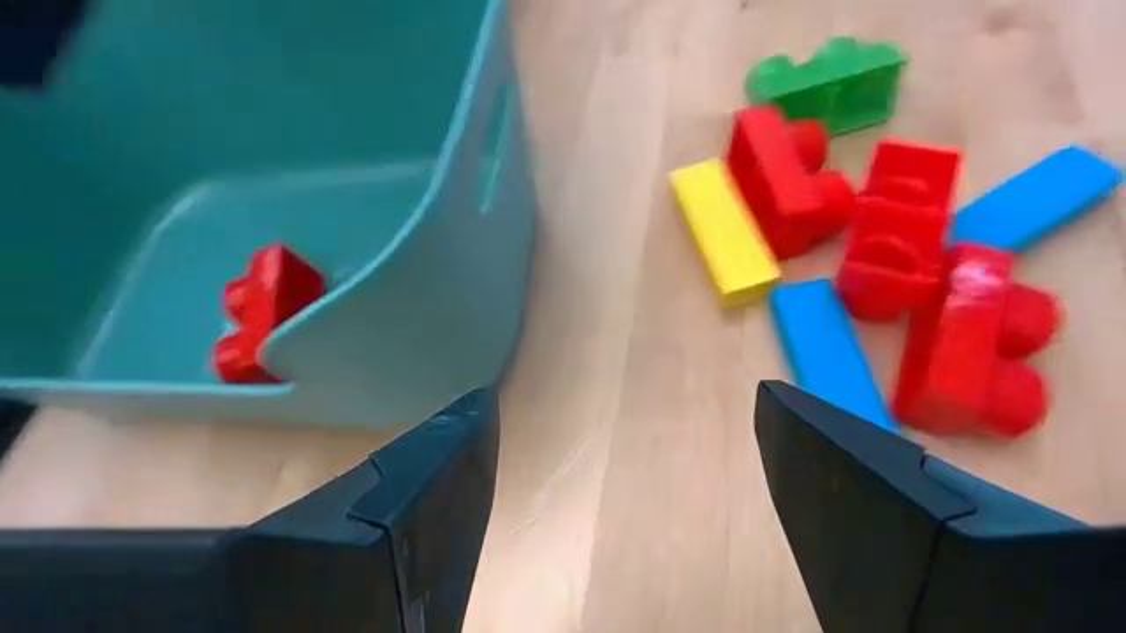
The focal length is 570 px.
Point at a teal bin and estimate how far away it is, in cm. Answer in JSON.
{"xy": [236, 125], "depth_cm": 31.4}
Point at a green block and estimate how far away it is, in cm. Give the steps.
Position in the image: (838, 88)
Edge pixels: (751, 71), (896, 94)
Size in pixels = sqrt((896 - 751)^2 + (94 - 71)^2) = 147 px
True size: about 6.7 cm
Distance = focal length * true size / size in pixels = 570 * 6.7 / 147 = 26.0 cm
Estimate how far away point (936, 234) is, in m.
0.202
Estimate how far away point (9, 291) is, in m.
0.274
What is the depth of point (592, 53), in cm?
34.5
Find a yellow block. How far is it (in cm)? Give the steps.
Position in the image: (736, 254)
Edge pixels: (698, 243), (752, 218)
Size in pixels = sqrt((752 - 698)^2 + (243 - 218)^2) = 60 px
True size: about 2.6 cm
Distance = focal length * true size / size in pixels = 570 * 2.6 / 60 = 24.7 cm
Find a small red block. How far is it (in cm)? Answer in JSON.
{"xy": [799, 196], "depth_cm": 22.8}
